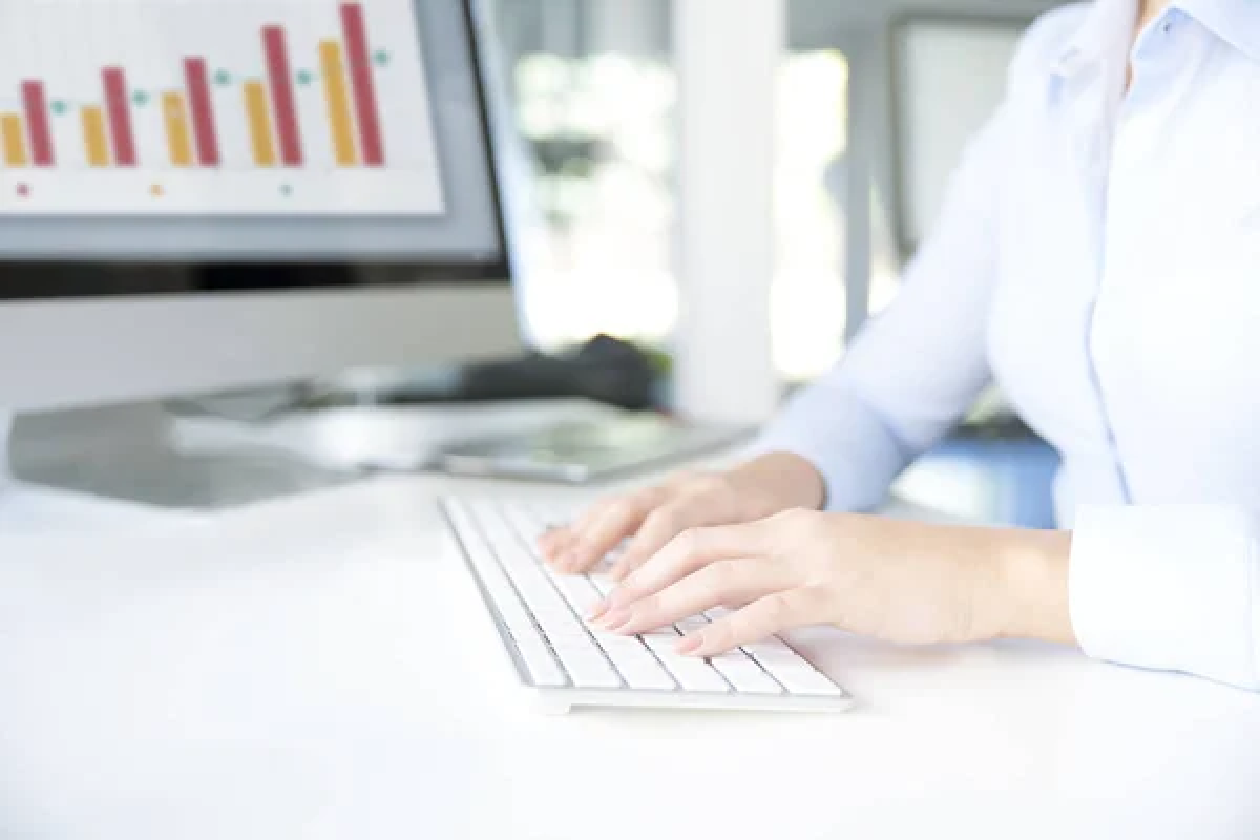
<question>What's the range from the camera to the white keyboard? Tell me briefly.</question>
<answer>Roughly 776 mm.</answer>
